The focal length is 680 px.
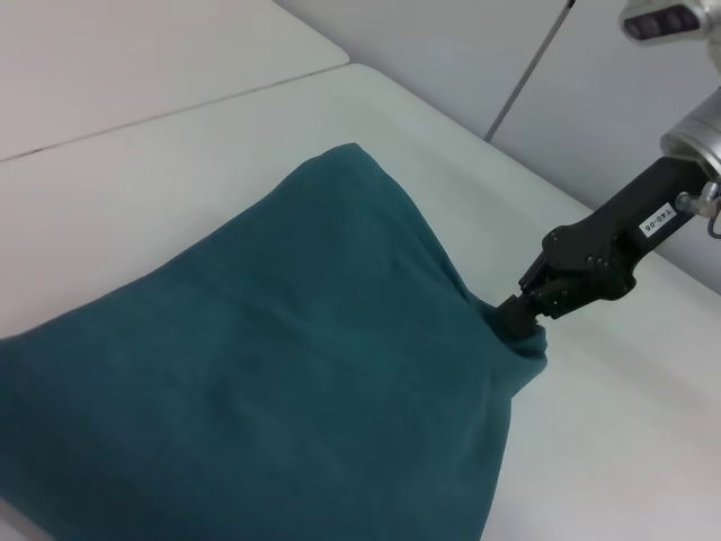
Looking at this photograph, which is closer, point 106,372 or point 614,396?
point 106,372

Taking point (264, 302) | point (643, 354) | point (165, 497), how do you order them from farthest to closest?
point (643, 354) > point (264, 302) > point (165, 497)

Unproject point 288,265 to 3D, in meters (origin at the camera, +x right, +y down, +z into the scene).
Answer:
(-0.042, -0.006, 0.450)

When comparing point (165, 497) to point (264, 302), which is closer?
point (165, 497)

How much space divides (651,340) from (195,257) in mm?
400

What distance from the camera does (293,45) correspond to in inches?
30.01

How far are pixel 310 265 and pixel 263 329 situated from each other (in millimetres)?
75

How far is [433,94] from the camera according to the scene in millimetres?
807

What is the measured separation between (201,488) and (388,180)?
327mm

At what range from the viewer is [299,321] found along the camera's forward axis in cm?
41.5

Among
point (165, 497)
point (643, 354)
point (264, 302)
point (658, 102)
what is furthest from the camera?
point (658, 102)

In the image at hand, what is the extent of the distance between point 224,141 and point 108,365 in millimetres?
260

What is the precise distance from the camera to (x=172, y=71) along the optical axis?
598mm

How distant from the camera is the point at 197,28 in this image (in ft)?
2.251

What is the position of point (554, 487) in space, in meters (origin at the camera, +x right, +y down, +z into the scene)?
(0.119, 0.126, 0.408)

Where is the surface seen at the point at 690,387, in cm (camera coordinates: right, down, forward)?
(27.3, 9.1, 56.2)

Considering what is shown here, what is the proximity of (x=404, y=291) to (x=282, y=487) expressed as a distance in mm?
191

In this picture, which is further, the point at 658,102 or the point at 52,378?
the point at 658,102

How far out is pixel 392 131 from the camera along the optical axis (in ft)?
2.307

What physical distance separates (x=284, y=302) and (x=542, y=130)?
0.463 m

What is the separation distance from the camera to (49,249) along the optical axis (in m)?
0.379

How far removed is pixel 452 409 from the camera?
1.358 ft

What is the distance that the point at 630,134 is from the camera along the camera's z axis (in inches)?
28.78
